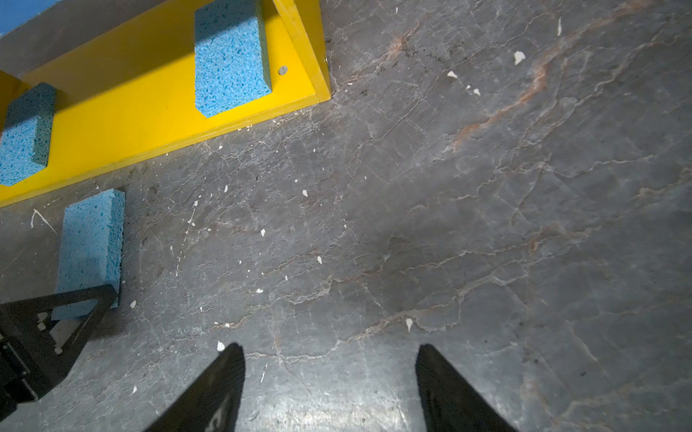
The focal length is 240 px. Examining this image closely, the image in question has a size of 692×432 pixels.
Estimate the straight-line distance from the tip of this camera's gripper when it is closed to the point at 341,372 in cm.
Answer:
10.0

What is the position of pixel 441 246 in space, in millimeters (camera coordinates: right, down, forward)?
(80, 20, 176)

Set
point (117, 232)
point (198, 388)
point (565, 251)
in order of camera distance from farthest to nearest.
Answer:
1. point (117, 232)
2. point (565, 251)
3. point (198, 388)

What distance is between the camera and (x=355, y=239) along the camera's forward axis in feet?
0.637

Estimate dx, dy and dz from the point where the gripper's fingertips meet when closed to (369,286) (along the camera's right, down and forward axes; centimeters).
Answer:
(3.1, -0.1, 9.0)

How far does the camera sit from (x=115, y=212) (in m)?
0.266

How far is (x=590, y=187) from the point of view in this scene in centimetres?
15.8

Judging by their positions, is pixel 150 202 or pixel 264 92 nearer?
pixel 264 92

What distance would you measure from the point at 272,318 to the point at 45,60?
56.2 cm

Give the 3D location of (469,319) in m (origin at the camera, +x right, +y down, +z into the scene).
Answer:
(0.093, 0.064, 0.162)

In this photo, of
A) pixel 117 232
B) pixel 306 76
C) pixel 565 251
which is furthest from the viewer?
pixel 117 232

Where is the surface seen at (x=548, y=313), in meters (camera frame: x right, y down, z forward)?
(0.136, 0.056, 0.151)

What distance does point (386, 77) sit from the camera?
0.216 metres

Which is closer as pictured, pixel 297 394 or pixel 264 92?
pixel 297 394

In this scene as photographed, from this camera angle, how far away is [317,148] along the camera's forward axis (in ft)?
0.725

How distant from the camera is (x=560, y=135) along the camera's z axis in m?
0.169

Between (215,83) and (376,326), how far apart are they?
0.250m

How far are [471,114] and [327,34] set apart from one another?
158 mm

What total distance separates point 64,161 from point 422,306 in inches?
17.26

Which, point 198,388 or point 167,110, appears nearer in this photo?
point 198,388

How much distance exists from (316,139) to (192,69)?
17.3cm

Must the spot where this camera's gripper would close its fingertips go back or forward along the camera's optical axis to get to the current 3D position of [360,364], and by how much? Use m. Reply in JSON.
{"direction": "forward", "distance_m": 0.080}

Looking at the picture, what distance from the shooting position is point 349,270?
0.191m

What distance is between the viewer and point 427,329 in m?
0.167

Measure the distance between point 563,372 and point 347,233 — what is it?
0.153 meters

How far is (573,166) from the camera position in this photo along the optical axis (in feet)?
0.534

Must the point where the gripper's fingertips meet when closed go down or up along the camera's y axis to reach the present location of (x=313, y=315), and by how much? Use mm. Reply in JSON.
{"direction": "down", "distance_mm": 22}
